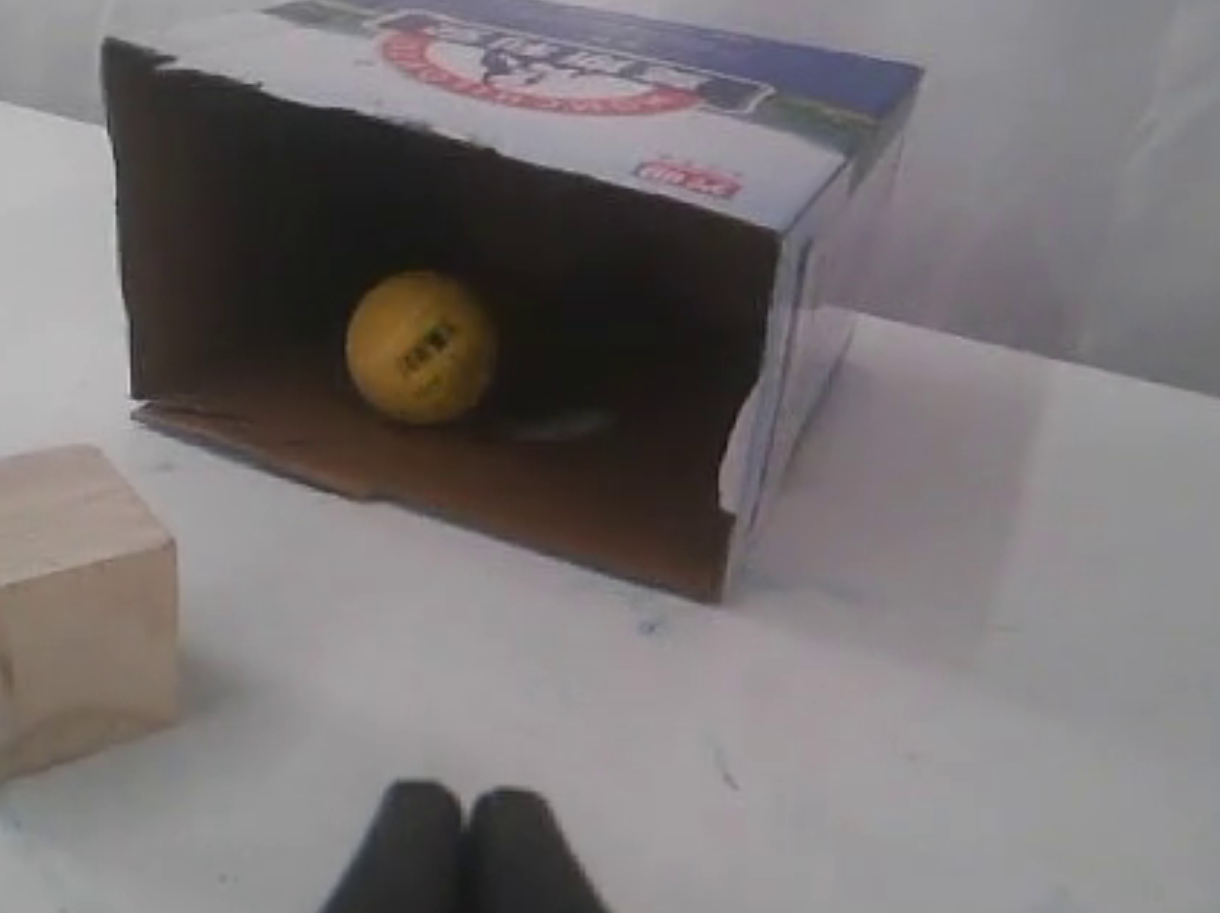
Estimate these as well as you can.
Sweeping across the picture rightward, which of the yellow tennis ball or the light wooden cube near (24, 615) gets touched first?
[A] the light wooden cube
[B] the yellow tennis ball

[A] the light wooden cube

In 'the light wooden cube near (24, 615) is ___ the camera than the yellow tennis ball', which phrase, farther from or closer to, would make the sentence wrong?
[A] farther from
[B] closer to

[A] farther from

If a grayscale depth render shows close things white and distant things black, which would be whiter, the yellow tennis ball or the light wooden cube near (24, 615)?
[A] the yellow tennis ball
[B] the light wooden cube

[B] the light wooden cube

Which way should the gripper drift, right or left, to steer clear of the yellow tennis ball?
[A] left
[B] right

[B] right

